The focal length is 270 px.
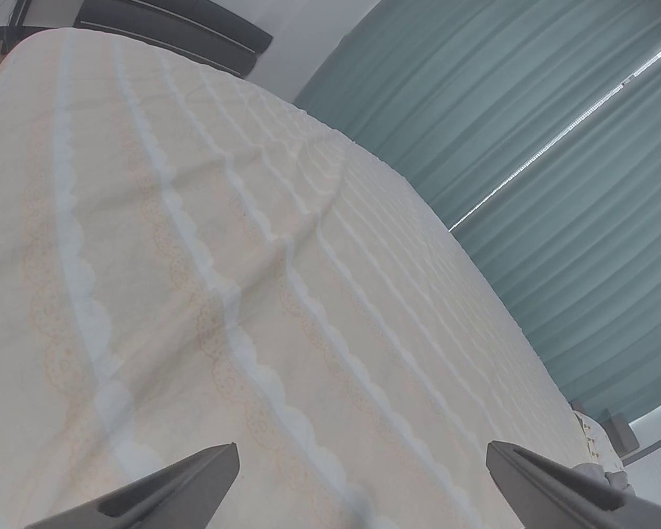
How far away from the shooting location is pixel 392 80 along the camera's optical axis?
1.665 metres

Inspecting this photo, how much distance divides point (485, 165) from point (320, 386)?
1.660m

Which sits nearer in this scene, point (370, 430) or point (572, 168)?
point (370, 430)

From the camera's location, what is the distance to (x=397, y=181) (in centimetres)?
107.8

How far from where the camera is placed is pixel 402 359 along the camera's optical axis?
241 millimetres

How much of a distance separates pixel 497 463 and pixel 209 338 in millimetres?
144

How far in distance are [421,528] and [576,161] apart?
1775 millimetres

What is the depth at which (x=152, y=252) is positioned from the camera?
14.8cm

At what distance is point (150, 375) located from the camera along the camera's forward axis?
0.339 ft

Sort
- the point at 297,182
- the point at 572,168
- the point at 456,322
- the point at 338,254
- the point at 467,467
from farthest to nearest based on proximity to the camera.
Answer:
the point at 572,168 > the point at 456,322 > the point at 297,182 > the point at 338,254 > the point at 467,467

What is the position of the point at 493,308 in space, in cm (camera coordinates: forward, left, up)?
(77.9, -52.8, -12.9)

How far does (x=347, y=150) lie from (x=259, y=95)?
29.7 cm

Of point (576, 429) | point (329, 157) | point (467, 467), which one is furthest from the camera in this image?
point (576, 429)

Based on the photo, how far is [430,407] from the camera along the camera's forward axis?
0.712 ft

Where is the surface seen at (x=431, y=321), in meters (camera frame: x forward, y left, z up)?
(0.348, -0.138, -0.076)

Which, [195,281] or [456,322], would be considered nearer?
[195,281]

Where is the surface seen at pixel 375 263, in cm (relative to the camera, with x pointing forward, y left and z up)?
(34.6, -5.7, 0.2)

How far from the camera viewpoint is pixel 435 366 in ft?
0.903

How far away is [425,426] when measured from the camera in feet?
0.636

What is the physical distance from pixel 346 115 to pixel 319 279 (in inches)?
77.75

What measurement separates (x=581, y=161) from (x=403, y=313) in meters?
1.616

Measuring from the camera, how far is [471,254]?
147.7 cm

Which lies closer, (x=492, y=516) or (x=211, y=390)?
(x=211, y=390)
